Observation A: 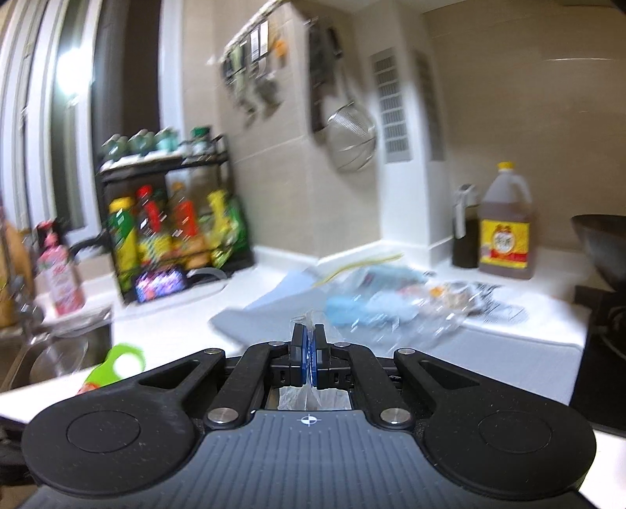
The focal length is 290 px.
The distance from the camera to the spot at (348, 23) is 23.8 inches.
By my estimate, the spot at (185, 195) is 30.3 inches from the camera.
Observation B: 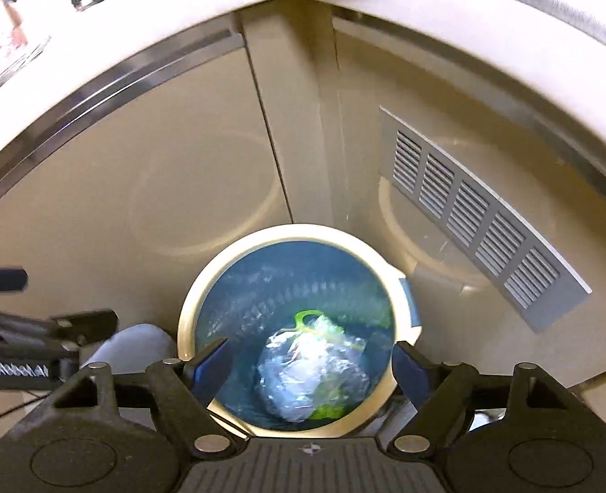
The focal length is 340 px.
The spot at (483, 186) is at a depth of 8.5 inches.
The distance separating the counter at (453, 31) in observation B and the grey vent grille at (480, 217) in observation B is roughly 5.7 inches.
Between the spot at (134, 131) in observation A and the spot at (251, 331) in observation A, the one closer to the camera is the spot at (251, 331) in observation A.
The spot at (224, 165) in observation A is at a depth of 36.1 inches.
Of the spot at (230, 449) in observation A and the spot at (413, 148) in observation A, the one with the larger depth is the spot at (413, 148) in observation A.
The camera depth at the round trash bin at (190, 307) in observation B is 16.6 inches.
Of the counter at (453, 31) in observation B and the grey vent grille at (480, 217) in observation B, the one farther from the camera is the grey vent grille.
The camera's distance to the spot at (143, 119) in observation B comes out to 10.7 inches.
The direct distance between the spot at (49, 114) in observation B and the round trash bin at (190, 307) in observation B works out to 11.6 inches.
